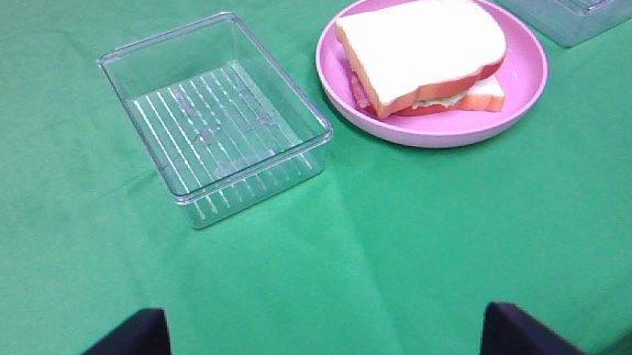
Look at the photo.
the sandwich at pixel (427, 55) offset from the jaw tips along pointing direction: 15.2in.
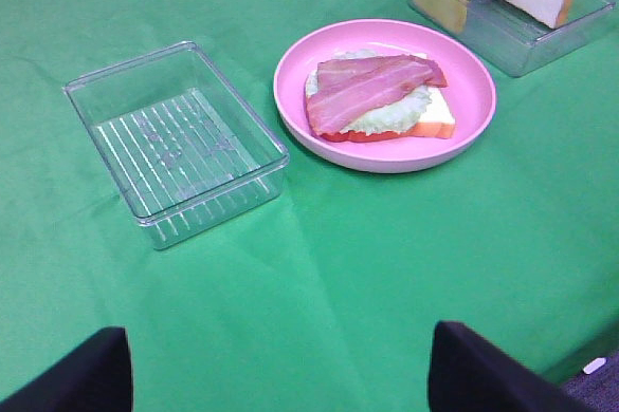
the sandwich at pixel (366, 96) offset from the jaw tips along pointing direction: 15.7in.
